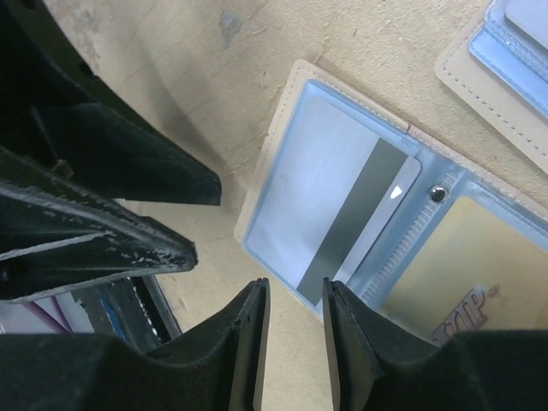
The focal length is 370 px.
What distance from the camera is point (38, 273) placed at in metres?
0.160

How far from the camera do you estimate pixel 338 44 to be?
0.153 meters

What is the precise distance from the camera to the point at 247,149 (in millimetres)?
200

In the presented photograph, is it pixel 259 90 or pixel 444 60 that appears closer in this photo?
pixel 444 60

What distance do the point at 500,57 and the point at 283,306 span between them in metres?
0.154

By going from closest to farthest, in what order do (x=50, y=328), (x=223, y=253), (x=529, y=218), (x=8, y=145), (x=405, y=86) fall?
(x=529, y=218)
(x=405, y=86)
(x=8, y=145)
(x=223, y=253)
(x=50, y=328)

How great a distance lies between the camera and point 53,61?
15.9cm

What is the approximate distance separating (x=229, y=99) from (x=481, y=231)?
0.460 ft

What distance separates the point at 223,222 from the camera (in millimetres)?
226

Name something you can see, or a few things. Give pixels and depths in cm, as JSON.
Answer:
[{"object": "tan card holder", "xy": [271, 168], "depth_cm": 18.0}, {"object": "grey credit card", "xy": [326, 206], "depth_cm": 16.2}, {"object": "yellowish card", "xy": [506, 274], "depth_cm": 12.5}]

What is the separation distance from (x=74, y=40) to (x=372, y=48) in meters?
0.270

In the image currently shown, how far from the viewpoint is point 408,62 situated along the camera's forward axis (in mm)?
135

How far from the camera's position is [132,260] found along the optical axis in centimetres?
15.6

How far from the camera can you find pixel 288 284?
0.187 metres

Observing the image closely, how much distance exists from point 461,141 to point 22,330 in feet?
2.236

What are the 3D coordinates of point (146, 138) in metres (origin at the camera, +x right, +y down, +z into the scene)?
(-0.058, -0.031, 0.176)

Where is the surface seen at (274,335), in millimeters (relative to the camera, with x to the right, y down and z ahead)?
(1, 75, 216)

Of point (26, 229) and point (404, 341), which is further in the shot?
point (26, 229)
